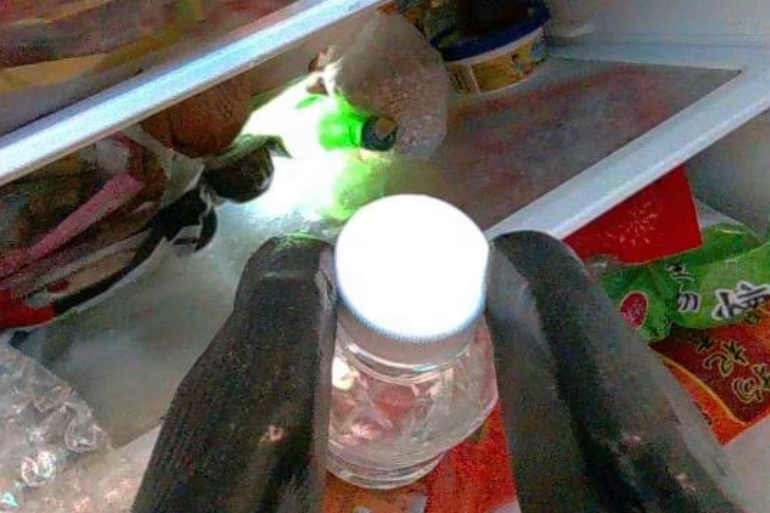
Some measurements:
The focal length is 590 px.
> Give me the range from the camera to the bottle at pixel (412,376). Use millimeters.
Approximately 106 mm.
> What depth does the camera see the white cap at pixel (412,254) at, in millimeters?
Roughly 96 mm from the viewpoint.
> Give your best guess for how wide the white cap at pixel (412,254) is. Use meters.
roughly 0.024 m
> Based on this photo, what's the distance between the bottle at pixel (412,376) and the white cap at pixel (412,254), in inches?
Around 1.0 in.
